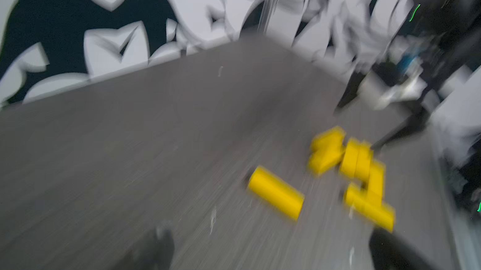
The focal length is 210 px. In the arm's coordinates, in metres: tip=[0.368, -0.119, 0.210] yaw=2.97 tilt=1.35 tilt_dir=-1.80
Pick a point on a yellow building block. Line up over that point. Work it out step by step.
Yellow building block: at (265, 184)
Where the gripper would land: below the picture
Gap right in the picture ≈ 0.042 m
Gap up in the picture ≈ 0.149 m
Picture right, in the arm's axes = (cos(yaw), sin(yaw)) = (cos(2.97), sin(2.97)) = (-0.985, 0.171)
Picture up, in the arm's axes = (-sin(yaw), cos(yaw)) = (-0.171, -0.985)
Move = gap right · picture right + gap up · picture up = 0.042 · (-0.985, 0.171) + 0.149 · (-0.171, -0.985) = (-0.067, -0.140) m
Target = tip + move = (0.368, -0.119) + (-0.067, -0.140) = (0.301, -0.259) m
Length of the move = √((-0.067)² + (-0.140)²) = 0.155 m
Lined up to begin with (within 0.02 m)? 0.155 ≥ 0.02, so no
